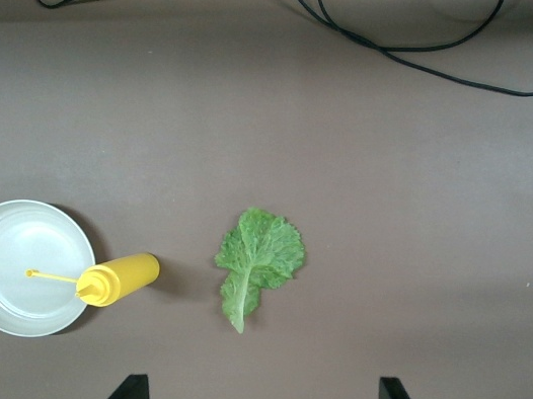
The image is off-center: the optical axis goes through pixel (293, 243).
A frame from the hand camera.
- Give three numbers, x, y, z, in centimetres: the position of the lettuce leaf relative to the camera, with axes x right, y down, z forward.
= (-4.3, 1.1, 55.8)
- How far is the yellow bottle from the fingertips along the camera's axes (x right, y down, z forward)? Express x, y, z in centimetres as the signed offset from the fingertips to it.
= (-19.6, -1.7, 26.4)
